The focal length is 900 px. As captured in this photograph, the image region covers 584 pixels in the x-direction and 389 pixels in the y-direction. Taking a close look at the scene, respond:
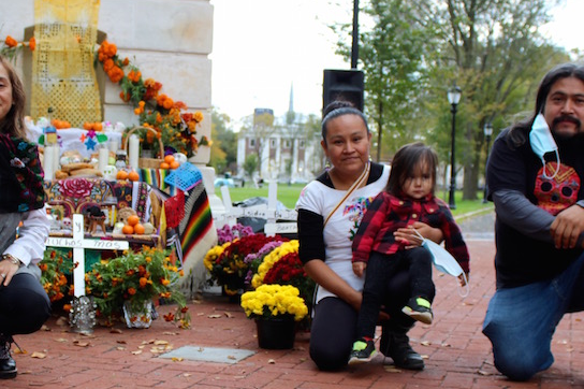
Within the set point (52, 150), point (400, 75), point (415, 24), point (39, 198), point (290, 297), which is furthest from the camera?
point (415, 24)

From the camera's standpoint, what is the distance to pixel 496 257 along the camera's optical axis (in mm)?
5189

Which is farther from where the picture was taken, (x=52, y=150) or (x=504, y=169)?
(x=52, y=150)

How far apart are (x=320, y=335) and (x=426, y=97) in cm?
3672

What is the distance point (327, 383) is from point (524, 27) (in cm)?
3963

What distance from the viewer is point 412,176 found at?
15.9 ft

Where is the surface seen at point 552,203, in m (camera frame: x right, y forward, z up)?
(1.33, 4.77, -0.05)

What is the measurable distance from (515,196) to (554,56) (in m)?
41.9

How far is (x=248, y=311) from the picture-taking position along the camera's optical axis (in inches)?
220

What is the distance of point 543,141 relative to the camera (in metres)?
4.70

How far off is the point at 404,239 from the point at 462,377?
833 mm

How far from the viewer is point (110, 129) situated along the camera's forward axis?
839 centimetres

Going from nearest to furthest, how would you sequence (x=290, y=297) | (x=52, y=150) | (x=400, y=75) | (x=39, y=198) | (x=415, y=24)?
1. (x=39, y=198)
2. (x=290, y=297)
3. (x=52, y=150)
4. (x=400, y=75)
5. (x=415, y=24)

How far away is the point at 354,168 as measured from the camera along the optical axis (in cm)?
507

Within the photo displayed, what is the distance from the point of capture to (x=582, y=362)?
554 cm

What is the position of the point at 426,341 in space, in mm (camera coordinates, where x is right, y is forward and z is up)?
(903, 6147, -988)

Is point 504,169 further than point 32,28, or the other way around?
point 32,28

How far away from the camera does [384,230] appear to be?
4.88 metres

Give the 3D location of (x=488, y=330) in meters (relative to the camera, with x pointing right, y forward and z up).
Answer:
(1.04, 4.86, -0.72)

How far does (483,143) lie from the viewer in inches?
1836

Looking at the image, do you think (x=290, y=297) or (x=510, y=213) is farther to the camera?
(x=290, y=297)

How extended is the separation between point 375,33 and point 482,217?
7221mm

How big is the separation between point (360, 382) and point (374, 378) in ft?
0.40
